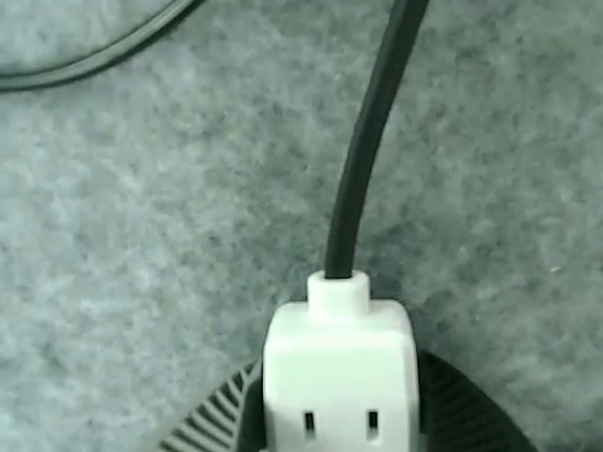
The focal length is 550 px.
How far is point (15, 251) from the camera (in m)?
0.133
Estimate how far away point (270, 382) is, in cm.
10.7
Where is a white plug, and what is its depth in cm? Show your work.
Location: (340, 350)
Opposite edges: (265, 409), (417, 409)
Size in pixels = 417 − 265 = 152 px
Actual size ≈ 3.0 cm
Depth = focal length × actual size ÷ size in pixels = 550 × 3.0 ÷ 152 = 10.9 cm
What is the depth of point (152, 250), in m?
0.133
